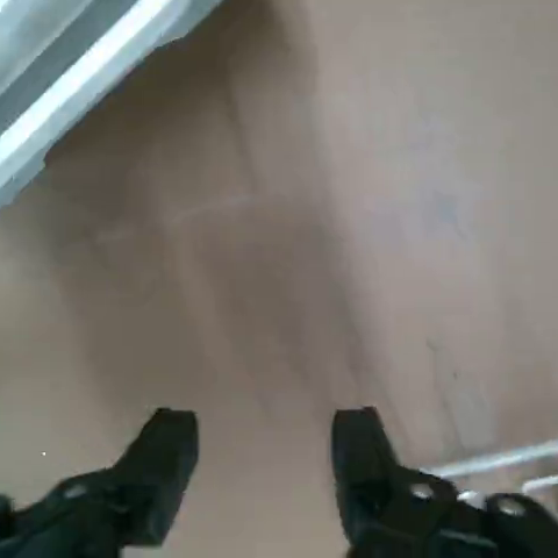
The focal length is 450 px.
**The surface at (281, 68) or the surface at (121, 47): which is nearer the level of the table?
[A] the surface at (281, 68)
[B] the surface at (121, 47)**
[A] the surface at (281, 68)

